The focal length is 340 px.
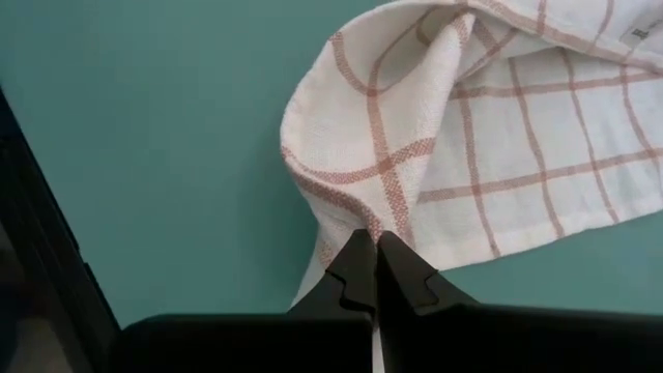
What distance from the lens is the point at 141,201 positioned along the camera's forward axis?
0.512 ft

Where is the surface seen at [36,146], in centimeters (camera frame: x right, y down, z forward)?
(-13.5, -1.8, 14.8)

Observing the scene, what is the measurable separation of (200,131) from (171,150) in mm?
17

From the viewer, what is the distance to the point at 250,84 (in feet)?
0.596

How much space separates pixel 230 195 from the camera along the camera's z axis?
16.8 centimetres

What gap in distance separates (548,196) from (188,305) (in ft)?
0.726

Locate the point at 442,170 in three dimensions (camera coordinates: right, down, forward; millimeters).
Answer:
(62, -10, 195)

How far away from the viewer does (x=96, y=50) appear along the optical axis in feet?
0.536

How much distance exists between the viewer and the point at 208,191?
0.542 ft

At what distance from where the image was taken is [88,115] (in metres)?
0.157

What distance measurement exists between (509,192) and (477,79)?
72mm

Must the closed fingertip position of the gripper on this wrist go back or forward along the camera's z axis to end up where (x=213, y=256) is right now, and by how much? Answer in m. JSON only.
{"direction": "forward", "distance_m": 0.051}

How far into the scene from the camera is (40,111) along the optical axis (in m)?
0.151

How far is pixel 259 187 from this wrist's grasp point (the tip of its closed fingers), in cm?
8.3

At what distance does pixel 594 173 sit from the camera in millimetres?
228

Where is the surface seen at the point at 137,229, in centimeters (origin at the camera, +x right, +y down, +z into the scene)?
(-9.3, 2.0, 15.4)

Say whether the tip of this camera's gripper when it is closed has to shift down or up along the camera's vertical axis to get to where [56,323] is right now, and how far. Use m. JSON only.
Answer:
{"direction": "down", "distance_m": 0.039}

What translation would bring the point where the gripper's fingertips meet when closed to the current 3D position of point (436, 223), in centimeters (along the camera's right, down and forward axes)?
(4.6, 0.2, 8.0)

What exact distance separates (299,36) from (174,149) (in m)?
0.096

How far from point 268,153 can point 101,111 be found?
8.2 centimetres

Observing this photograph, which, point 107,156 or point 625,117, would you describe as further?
point 625,117

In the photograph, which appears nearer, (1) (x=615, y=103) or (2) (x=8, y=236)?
(2) (x=8, y=236)

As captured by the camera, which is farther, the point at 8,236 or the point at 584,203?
the point at 584,203

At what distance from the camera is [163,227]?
6.17 inches
